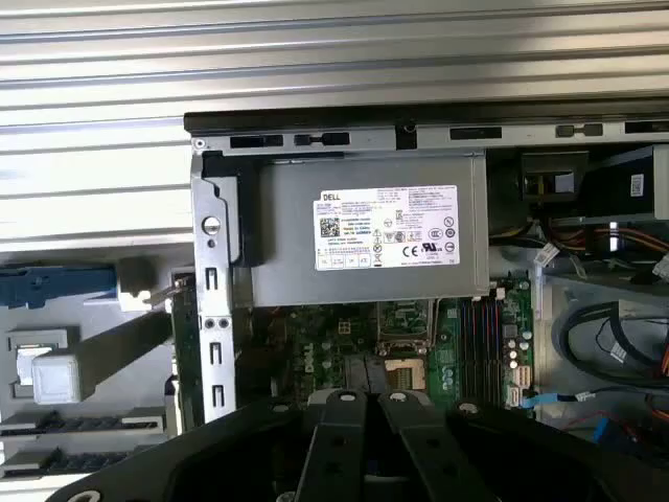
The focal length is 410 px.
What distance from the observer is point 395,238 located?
0.223 meters

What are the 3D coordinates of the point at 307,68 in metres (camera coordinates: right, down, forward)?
(-0.025, -0.169, 0.371)

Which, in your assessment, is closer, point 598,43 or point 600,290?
point 600,290

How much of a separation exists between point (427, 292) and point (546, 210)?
16.5 cm

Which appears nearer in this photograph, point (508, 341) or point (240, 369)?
point (240, 369)

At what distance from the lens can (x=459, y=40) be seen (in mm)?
370

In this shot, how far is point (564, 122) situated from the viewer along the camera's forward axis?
0.212 metres

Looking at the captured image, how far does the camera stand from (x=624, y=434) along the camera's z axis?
34.4cm

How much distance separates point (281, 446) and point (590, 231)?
0.337 meters

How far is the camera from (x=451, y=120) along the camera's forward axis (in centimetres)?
21.0

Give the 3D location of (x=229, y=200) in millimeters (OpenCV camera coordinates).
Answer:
(-53, -28, 207)

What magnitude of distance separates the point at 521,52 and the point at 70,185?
16.84 inches

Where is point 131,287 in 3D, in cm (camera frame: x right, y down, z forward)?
(-17.4, 2.7, 35.0)

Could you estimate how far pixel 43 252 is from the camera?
1.236ft

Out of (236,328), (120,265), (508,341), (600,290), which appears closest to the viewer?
(236,328)

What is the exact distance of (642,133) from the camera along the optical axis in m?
0.214

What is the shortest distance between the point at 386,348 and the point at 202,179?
229 mm

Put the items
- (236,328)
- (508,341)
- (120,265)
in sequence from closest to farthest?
(236,328) → (120,265) → (508,341)

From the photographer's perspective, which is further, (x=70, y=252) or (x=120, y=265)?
(x=70, y=252)

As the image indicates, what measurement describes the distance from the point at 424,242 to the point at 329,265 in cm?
5.3

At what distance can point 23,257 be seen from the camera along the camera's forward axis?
0.376 meters

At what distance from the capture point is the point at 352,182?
22.1 centimetres

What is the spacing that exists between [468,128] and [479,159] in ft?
0.065
